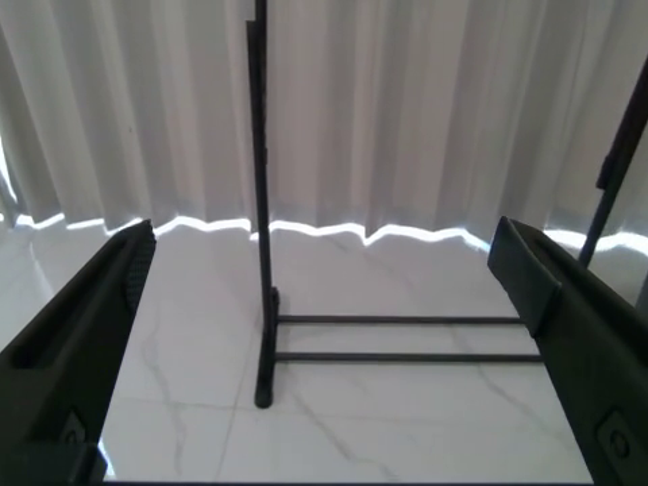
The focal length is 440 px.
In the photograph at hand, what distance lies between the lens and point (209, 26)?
1.248 meters

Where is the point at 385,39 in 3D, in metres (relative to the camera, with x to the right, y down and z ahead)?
(0.176, -0.590, 1.292)

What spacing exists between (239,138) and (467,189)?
0.788 metres

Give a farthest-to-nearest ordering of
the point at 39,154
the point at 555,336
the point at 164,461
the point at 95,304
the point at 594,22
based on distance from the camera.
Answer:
1. the point at 39,154
2. the point at 594,22
3. the point at 164,461
4. the point at 555,336
5. the point at 95,304

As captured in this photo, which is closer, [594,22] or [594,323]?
[594,323]

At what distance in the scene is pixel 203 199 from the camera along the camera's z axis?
1.536 meters

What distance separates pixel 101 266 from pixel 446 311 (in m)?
1.192

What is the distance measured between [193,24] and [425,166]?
2.778ft

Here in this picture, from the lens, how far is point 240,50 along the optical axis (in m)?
1.277

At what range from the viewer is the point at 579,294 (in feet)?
0.597

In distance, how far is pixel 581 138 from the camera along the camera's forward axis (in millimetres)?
1458

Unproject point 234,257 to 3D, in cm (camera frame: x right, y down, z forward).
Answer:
(-30.1, 4.9, 144.7)

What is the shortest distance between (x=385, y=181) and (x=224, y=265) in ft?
1.997

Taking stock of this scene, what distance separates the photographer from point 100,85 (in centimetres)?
132.2

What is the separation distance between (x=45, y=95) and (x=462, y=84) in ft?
4.266

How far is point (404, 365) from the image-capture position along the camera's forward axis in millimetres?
1093

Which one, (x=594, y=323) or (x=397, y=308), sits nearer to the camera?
(x=594, y=323)

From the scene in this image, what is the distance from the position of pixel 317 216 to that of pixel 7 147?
3.583 feet

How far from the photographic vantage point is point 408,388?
1.031 meters

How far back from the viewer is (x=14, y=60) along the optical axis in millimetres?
1260

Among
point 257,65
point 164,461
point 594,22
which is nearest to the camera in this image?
point 257,65

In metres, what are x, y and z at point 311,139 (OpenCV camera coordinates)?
(-0.045, -0.337, 1.444)

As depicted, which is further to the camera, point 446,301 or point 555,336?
point 446,301
